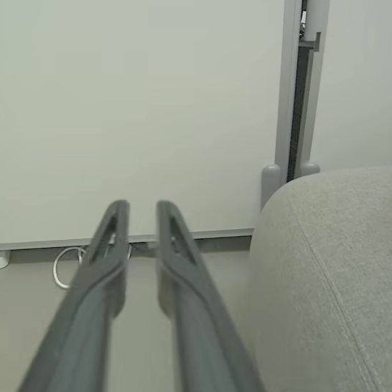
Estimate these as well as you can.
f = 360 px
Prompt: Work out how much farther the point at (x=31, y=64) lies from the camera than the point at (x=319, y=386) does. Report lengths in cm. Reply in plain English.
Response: The gap is 35.5 cm.

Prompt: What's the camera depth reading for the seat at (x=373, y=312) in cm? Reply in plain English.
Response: Roughly 29.8 cm.

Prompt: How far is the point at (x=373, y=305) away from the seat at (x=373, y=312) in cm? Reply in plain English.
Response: 0.6 cm or so.

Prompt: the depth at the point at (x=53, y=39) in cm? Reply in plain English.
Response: Roughly 63.3 cm.

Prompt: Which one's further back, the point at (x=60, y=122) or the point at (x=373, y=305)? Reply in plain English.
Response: The point at (x=60, y=122) lies farther out.

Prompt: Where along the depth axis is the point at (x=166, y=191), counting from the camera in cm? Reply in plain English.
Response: The point at (x=166, y=191) sits about 80.5 cm away.

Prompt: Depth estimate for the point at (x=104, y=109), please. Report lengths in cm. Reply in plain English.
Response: The camera is 70.5 cm from the point at (x=104, y=109).

